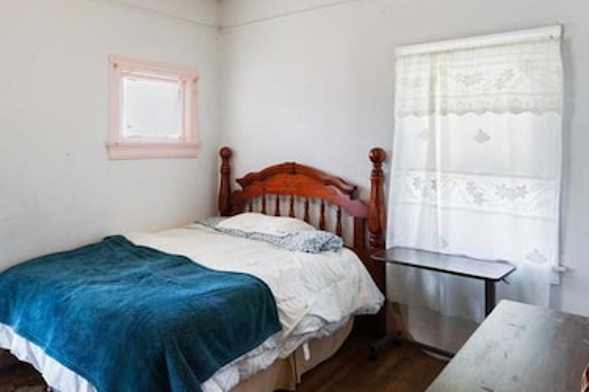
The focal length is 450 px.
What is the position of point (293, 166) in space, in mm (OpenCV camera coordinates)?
(-29, -249, 3751)

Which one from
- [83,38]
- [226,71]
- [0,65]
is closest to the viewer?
[0,65]

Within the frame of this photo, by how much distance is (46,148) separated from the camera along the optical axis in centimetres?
276

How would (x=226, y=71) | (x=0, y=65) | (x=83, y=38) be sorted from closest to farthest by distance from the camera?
(x=0, y=65) → (x=83, y=38) → (x=226, y=71)

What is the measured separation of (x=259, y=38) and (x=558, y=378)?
10.7ft

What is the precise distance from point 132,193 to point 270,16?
1915 millimetres

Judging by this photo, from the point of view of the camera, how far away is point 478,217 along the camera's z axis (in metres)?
3.06

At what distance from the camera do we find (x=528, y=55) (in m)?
2.81

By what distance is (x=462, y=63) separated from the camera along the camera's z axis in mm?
2999

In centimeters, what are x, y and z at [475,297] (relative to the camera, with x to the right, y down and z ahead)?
(109, 61, 314)

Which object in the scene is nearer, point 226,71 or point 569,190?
point 569,190

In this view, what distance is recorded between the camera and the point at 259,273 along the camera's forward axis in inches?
102

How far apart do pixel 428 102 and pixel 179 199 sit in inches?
83.6

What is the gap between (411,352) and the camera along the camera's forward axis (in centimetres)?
331

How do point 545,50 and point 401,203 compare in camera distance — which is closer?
point 545,50

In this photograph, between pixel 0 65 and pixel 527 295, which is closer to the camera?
pixel 0 65

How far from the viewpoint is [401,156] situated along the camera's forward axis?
10.7 ft

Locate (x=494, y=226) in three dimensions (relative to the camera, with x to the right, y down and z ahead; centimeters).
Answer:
(117, 16, 302)

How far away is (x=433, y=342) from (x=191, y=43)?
2981 millimetres

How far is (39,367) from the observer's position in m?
2.21

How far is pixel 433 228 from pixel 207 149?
6.63 ft

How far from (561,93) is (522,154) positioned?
388 millimetres

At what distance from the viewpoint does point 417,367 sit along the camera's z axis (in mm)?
3107
